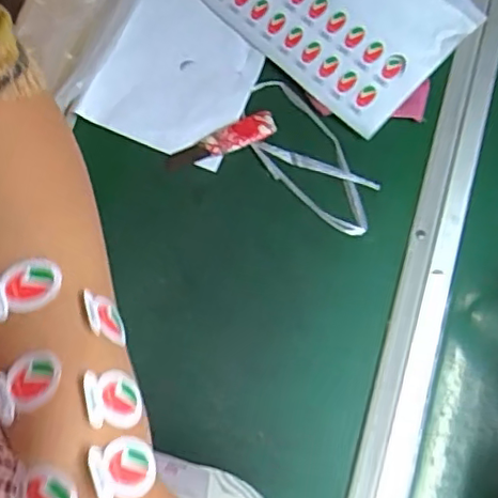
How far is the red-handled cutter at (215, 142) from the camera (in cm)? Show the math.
Opposite edges: (168, 161), (274, 121)
Physical size parallel to the image plane ≈ 10.5 cm
Size in the image = √((274 − 168)² + (161 − 121)²) = 113 px
Focal length ≈ 620 px
Distance = focal length × physical size ÷ size in the image = 620 × 10.5 ÷ 113 = 57.6 cm
